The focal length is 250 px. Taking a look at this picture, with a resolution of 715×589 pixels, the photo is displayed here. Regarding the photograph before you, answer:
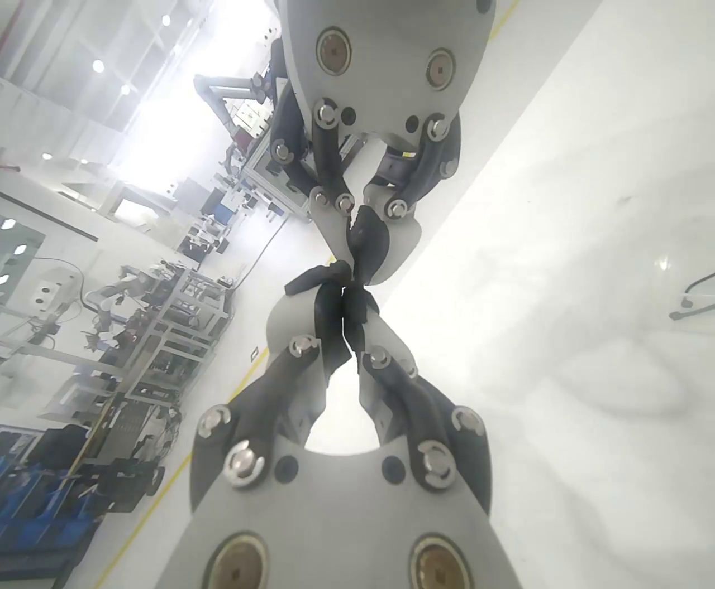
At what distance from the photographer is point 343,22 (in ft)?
0.255

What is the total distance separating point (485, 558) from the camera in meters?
0.048

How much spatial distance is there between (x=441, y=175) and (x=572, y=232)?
0.735 feet

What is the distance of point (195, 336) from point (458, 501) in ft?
13.437

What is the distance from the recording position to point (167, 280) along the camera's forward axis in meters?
3.587

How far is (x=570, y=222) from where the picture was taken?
25.1cm

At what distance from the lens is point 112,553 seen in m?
2.470

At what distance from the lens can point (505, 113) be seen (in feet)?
4.719

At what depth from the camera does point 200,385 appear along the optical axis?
313.5cm

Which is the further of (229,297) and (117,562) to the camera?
(229,297)

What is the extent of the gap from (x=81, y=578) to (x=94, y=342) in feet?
8.222

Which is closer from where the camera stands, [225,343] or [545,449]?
[545,449]

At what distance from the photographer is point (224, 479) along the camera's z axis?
0.191 feet

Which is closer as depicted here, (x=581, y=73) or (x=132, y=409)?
(x=581, y=73)

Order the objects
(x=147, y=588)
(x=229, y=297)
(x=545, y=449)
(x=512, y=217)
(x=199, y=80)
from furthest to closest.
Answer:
1. (x=229, y=297)
2. (x=199, y=80)
3. (x=147, y=588)
4. (x=512, y=217)
5. (x=545, y=449)

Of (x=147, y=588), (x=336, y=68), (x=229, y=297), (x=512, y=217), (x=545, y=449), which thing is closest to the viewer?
(x=336, y=68)

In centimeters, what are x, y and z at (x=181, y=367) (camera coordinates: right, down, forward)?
(-238.6, 110.9, 367.0)

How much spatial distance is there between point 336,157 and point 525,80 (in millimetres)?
2083

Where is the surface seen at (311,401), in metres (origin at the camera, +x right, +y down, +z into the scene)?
(-0.012, 0.040, 0.092)

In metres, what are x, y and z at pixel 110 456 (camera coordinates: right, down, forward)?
(-2.636, 1.852, 2.813)

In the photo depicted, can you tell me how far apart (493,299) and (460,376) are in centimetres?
9.1

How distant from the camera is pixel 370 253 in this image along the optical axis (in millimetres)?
122

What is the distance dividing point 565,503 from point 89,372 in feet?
15.756
